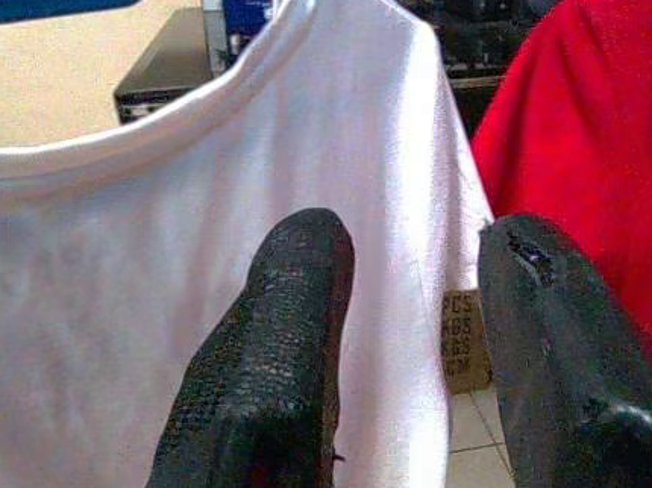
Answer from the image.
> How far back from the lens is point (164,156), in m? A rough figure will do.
0.20
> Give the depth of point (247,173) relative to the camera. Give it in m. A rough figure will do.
0.23
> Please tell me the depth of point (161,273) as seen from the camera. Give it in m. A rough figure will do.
0.22
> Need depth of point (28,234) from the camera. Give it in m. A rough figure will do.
0.18
